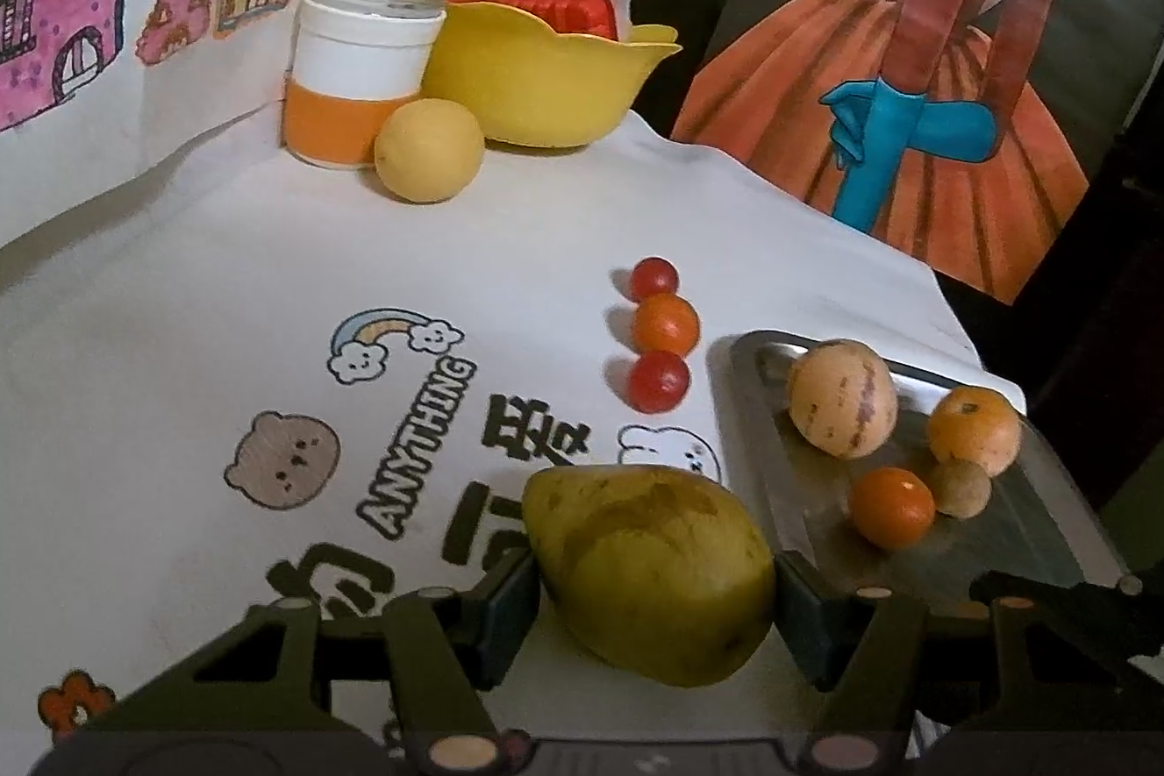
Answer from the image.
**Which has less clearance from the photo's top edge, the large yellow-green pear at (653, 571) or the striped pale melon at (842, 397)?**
the striped pale melon

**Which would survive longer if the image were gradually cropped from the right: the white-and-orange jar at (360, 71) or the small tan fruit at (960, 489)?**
the white-and-orange jar

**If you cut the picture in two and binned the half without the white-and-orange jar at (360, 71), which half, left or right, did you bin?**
right

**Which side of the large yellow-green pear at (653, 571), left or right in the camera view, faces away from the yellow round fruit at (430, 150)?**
right

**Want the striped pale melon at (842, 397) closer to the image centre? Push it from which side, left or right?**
right

